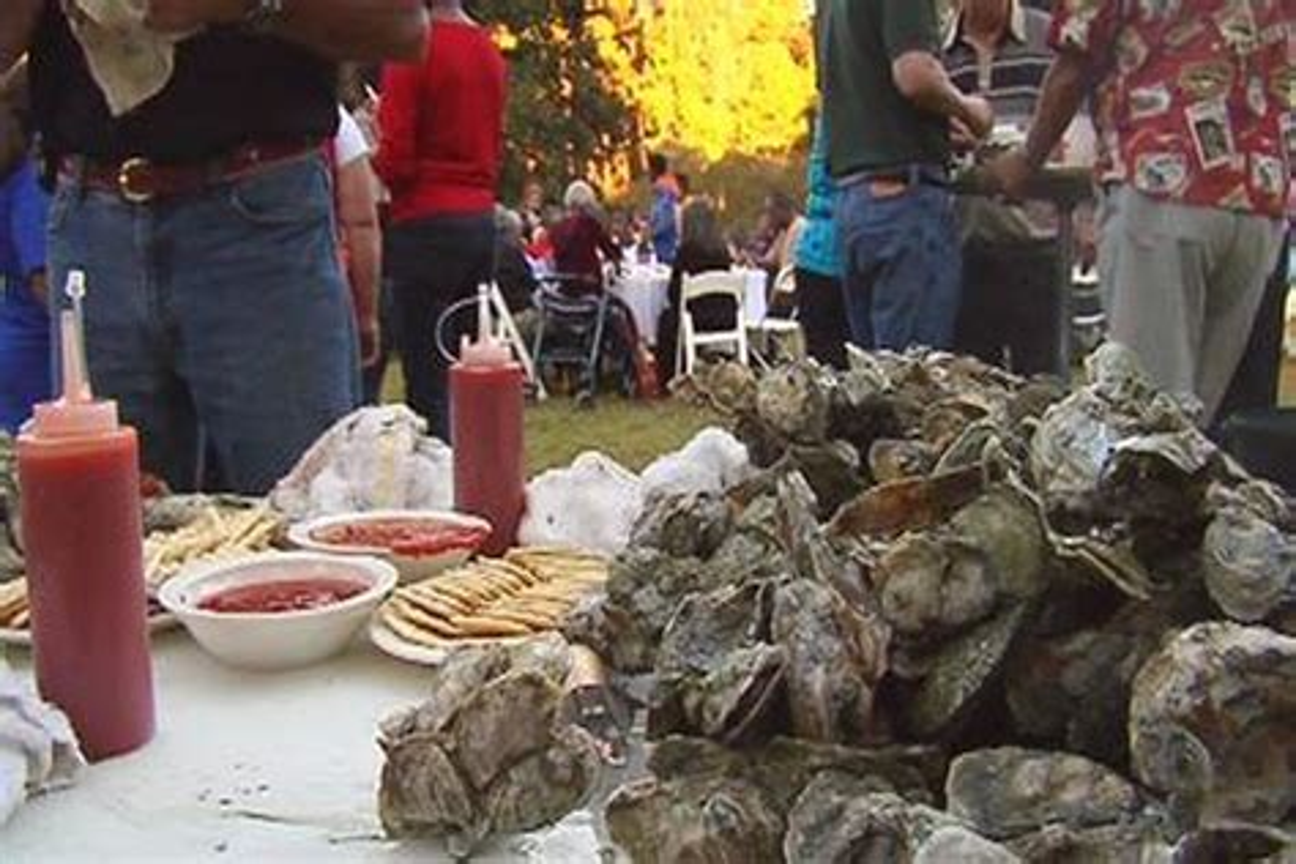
the white bowl seen at (277, 627) z-depth = 1.4 m
the plastic squeeze bottle seen at (86, 559) camera range = 1.2 m
the oyster seen at (488, 750) observed depth = 1.1 m
the squeeze bottle cap seen at (75, 381) camera range = 1.3 m
